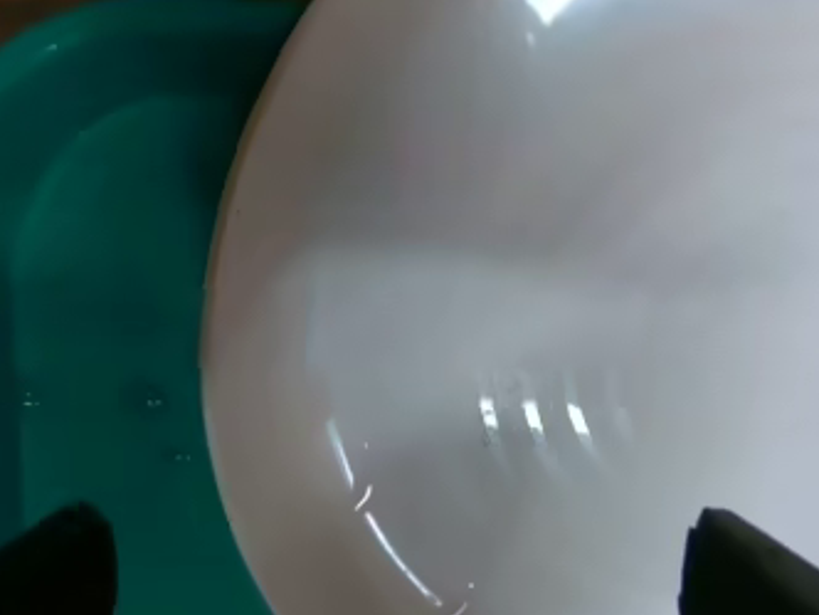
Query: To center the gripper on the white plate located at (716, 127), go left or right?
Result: right
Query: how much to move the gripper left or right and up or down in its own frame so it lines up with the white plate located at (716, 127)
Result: right by 2.0 inches and up by 1.4 inches
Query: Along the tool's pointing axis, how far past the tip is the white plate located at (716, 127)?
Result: 2.1 inches
